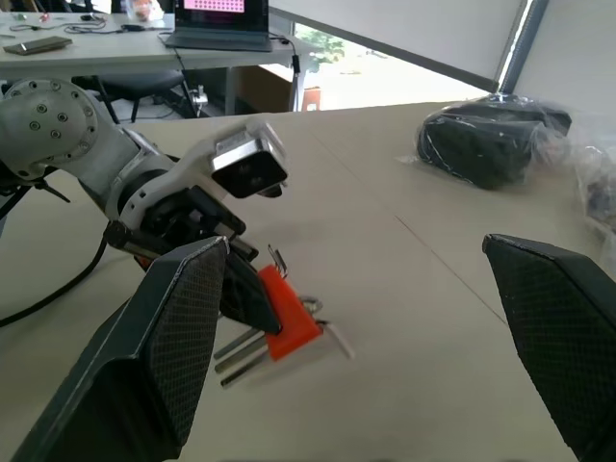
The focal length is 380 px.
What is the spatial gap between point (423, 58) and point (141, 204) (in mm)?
1098

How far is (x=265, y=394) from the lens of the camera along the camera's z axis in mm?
240

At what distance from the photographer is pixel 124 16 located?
1293mm

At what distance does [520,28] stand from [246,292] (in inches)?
37.71

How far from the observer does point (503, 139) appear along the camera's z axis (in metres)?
0.500

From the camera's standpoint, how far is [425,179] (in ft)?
1.682

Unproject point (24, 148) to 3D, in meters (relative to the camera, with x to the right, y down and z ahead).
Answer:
(-0.177, -0.051, 0.237)

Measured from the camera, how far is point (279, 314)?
0.205 meters

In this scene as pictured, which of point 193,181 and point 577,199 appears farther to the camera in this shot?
point 577,199

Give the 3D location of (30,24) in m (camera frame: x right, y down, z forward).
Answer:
(-0.802, -0.602, 1.101)

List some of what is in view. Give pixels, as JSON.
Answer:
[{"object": "thin pale rod", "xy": [340, 342]}]

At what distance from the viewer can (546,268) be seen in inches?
2.97

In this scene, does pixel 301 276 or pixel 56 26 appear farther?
pixel 56 26

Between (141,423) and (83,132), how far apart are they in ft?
0.786

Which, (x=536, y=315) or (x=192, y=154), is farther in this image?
(x=192, y=154)

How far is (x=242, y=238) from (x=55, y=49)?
2.994ft

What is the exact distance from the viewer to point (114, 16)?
1.285 meters

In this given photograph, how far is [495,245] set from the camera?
0.095m
